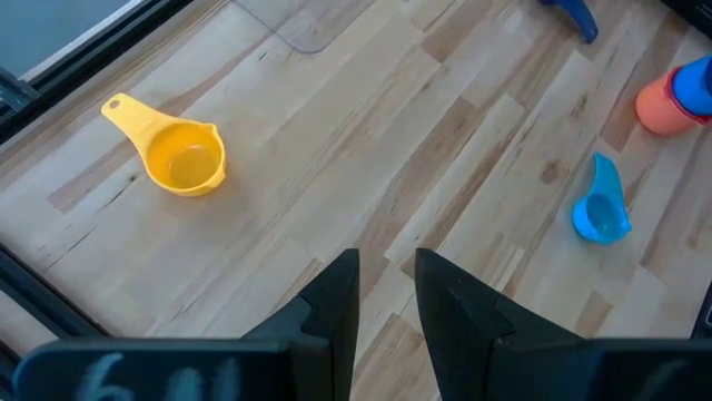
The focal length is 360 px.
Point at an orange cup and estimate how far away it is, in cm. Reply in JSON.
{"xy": [665, 118], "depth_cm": 47.9}
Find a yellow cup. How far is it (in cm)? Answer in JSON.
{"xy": [176, 143], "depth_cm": 36.4}
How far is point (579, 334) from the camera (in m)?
0.412
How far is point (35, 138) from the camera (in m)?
0.356
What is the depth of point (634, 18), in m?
0.565
